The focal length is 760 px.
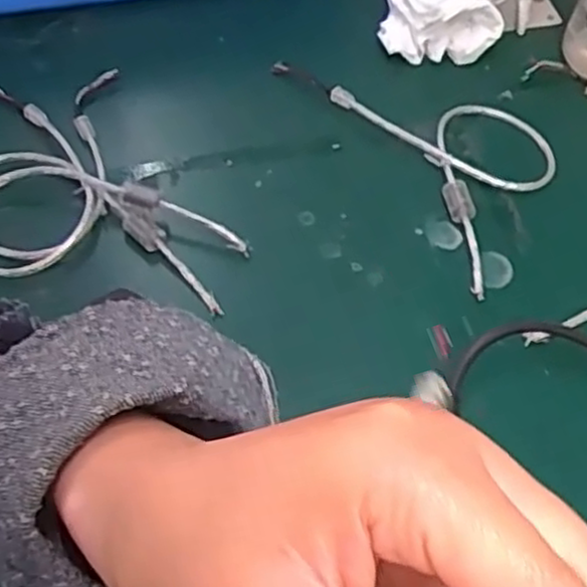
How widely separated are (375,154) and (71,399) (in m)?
0.347

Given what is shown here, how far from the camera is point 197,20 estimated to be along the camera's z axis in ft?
1.850

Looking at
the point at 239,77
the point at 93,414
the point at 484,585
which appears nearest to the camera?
the point at 484,585

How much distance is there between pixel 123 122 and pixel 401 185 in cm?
19.3

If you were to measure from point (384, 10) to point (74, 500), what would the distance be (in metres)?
0.465

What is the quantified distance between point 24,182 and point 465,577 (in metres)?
0.411

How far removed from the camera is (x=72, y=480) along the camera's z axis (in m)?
0.196

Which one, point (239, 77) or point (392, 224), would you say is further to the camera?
point (239, 77)

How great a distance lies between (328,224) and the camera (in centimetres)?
48.8

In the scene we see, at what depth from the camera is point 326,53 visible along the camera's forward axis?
0.554 m

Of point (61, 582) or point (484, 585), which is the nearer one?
point (484, 585)

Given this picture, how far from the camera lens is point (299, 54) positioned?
552 millimetres

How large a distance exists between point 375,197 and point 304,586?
0.374 meters

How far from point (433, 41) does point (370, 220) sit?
0.157m

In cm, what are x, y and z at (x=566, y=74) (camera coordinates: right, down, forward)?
(19.5, -15.6, 55.1)

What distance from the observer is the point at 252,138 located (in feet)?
1.689

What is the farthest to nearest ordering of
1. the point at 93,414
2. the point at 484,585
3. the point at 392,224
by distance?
the point at 392,224 > the point at 93,414 > the point at 484,585

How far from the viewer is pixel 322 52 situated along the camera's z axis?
0.554 m

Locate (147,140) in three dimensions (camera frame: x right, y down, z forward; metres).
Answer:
(-0.097, -0.102, 0.509)

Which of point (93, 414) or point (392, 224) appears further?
point (392, 224)

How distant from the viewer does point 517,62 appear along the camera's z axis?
1.830ft

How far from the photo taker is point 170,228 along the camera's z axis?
474 mm

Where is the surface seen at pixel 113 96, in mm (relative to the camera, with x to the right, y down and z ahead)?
(-123, -134, 524)
